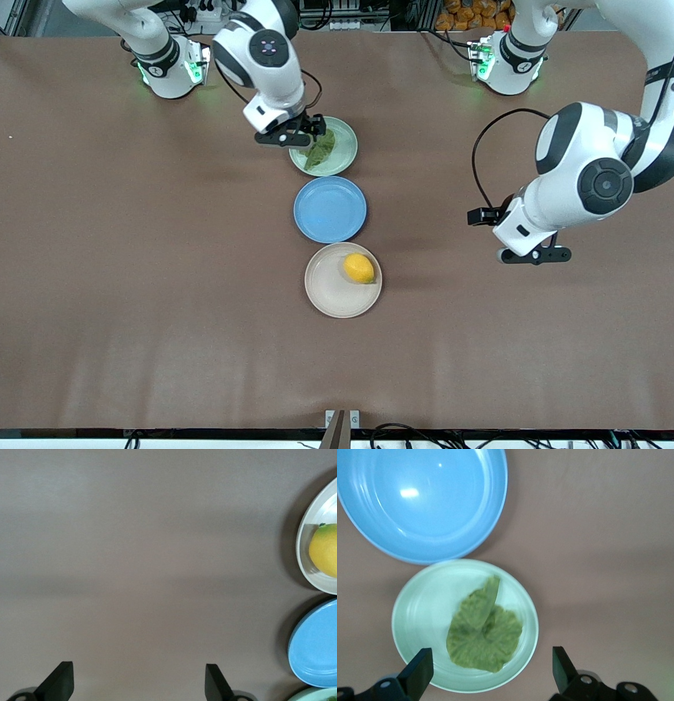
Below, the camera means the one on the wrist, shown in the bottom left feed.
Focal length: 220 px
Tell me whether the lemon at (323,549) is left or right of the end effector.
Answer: Right.
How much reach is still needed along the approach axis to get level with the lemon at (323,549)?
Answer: Approximately 15.5 centimetres.
